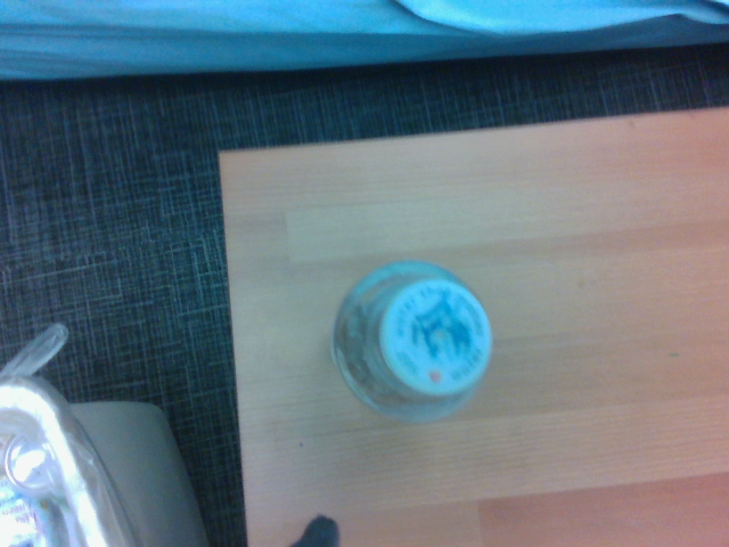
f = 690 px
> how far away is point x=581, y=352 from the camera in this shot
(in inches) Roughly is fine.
16 inches.
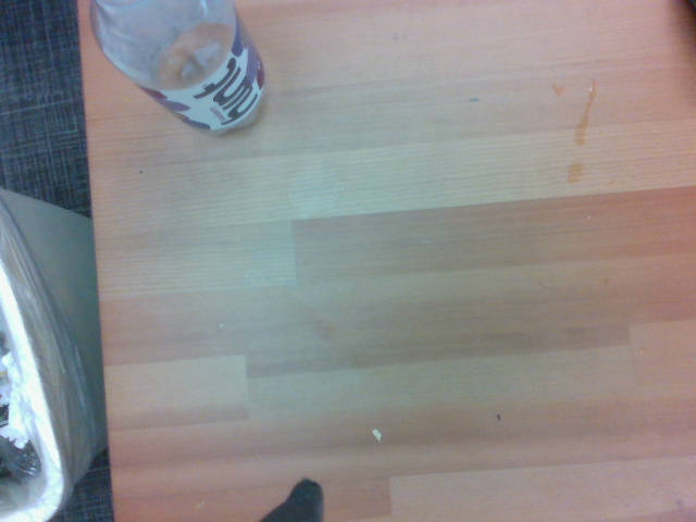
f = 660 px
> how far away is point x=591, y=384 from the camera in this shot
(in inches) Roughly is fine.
17 inches.
